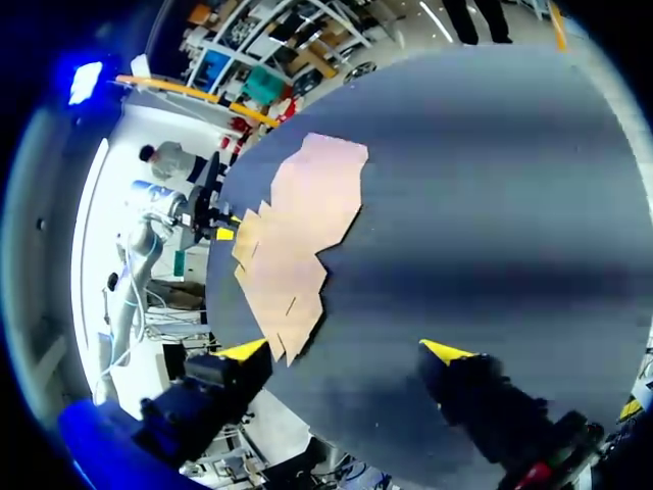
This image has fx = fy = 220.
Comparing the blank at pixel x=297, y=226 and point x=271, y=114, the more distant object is point x=271, y=114.
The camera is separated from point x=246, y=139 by 3.002 m.
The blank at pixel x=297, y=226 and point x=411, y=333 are 0.263 m apart.
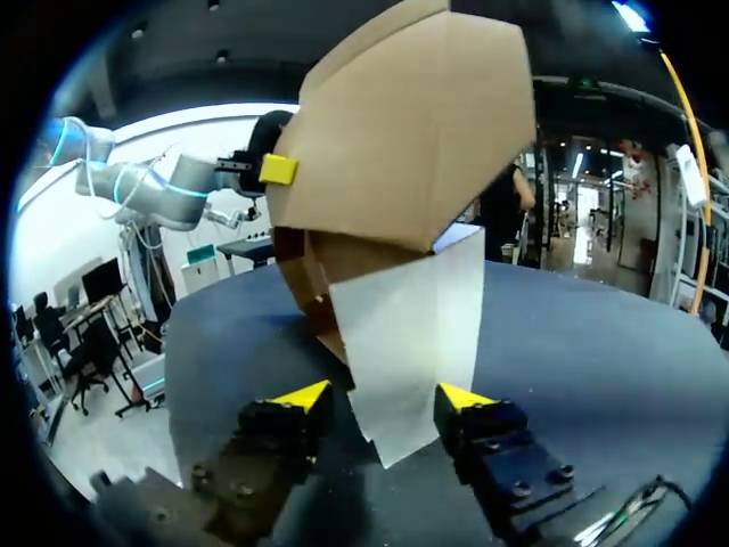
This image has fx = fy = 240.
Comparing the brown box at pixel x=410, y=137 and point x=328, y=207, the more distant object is point x=328, y=207.
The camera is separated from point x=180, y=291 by 2.083 m.
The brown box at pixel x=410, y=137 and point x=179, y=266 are 3.049 m apart.
